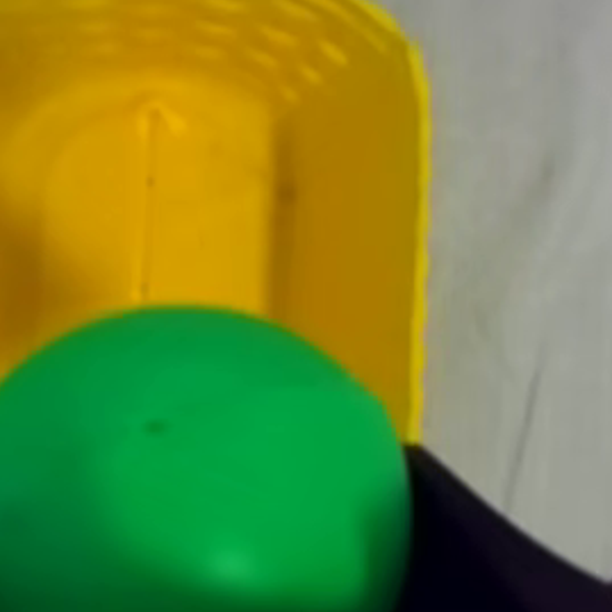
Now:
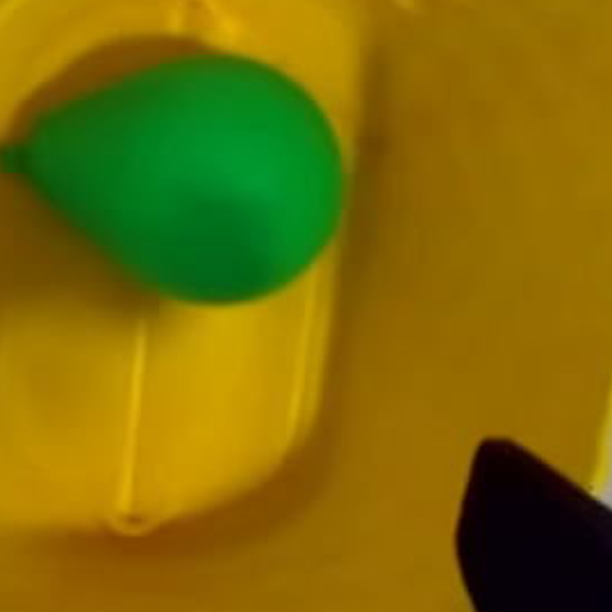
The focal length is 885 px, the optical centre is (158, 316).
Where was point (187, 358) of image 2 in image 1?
hidden
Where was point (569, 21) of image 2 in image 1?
[374, 88]
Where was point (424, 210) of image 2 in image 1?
[318, 232]
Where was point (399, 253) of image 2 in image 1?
[307, 266]
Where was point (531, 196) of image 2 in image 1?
[371, 205]
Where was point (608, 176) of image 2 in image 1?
[405, 179]
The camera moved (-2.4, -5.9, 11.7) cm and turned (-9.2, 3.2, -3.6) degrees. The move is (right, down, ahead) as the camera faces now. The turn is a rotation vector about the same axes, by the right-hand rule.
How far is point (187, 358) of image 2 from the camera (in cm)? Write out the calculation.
Same point in image 1: hidden, so can't triangulate
Estimated depth ≈ 27.3 cm
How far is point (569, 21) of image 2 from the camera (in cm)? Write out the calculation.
Same point in image 1: (374, 88)
Lens distortion: too large to triangulate
Estimated depth ≈ 17.5 cm
